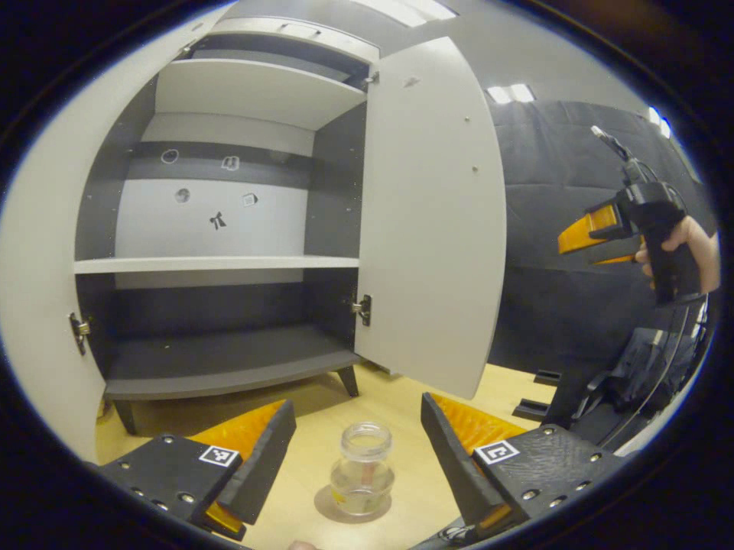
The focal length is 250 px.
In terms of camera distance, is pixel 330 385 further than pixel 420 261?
Yes

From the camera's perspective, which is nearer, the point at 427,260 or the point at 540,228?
the point at 427,260

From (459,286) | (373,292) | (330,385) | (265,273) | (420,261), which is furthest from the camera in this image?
(265,273)

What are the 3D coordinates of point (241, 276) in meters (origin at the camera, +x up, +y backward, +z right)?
(-0.002, -0.560, -0.315)

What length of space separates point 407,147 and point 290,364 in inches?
18.94

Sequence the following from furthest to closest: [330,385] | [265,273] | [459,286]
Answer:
[265,273] > [330,385] > [459,286]

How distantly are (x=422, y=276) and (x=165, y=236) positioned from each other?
1.858ft

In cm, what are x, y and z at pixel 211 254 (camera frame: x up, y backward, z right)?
(5.9, -51.4, -38.2)

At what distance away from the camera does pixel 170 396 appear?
0.762ft

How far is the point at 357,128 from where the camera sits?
1.594 feet

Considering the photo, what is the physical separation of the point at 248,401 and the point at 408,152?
0.623 m

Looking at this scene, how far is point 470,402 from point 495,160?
1.748 ft

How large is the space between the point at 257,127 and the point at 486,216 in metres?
0.657

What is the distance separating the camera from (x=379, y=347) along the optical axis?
0.421 metres

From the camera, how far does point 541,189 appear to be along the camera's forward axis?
2.413ft

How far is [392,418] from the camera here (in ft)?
1.292

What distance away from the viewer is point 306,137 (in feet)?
2.107

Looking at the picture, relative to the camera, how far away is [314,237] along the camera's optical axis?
63.5 cm

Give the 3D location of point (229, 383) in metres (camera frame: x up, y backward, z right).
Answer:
(-0.194, -0.303, -0.212)

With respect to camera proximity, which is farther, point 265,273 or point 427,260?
point 265,273

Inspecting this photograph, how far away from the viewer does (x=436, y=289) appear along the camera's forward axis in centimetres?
33.6

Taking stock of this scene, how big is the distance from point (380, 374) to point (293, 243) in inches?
18.78

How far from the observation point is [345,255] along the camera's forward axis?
0.527 metres
